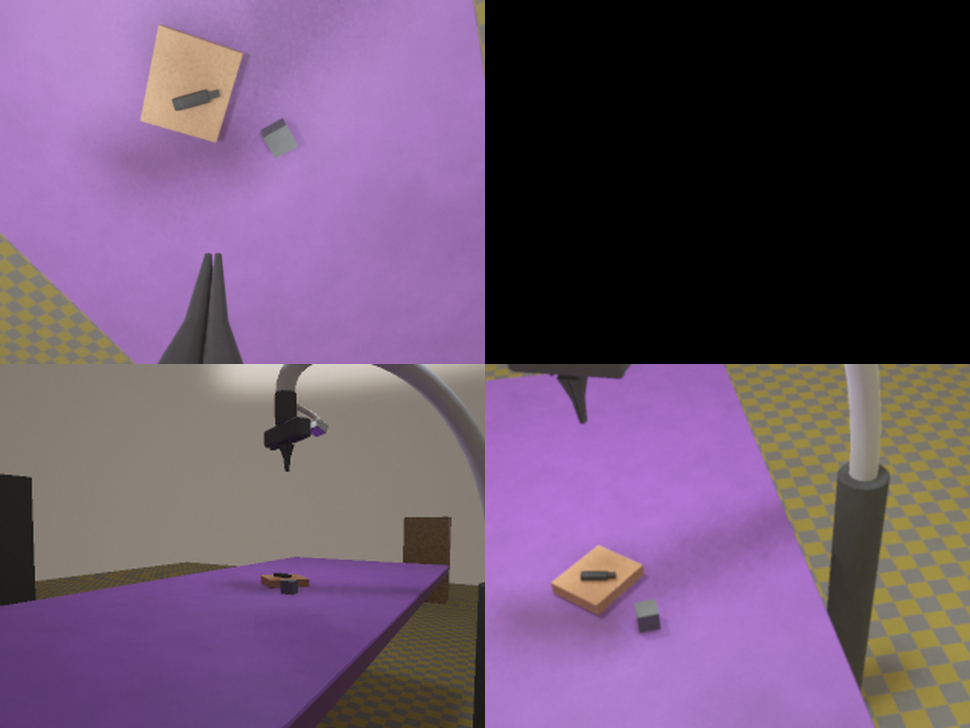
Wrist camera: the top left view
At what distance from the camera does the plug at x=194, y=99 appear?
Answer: 350 millimetres
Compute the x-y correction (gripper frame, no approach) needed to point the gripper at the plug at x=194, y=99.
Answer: Left by 36 millimetres / up by 4 millimetres
